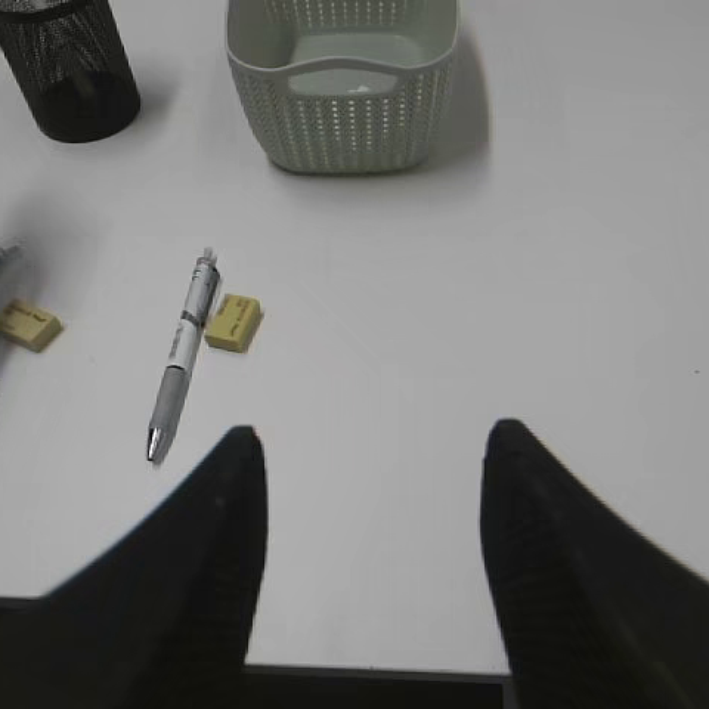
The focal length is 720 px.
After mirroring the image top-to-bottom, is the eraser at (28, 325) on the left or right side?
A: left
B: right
A
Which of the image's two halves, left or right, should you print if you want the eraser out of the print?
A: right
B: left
A
